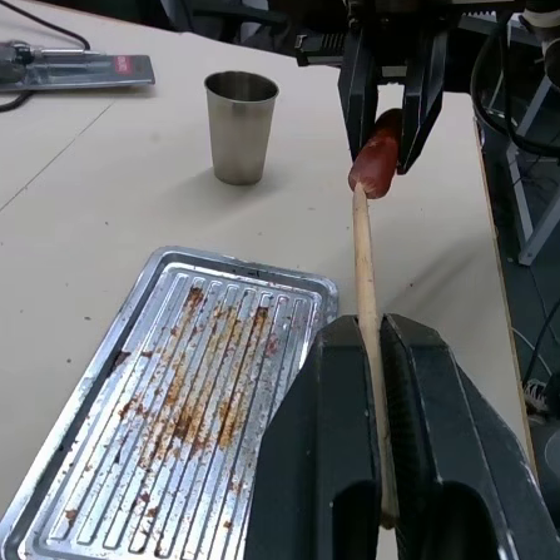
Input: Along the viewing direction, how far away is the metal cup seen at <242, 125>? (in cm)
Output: approx. 41.2 centimeters
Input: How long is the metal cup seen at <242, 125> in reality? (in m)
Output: approx. 0.098 meters
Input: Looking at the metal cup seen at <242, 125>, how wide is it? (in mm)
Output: approx. 51 millimeters
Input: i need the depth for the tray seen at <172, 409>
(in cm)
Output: approx. 28.8 centimeters
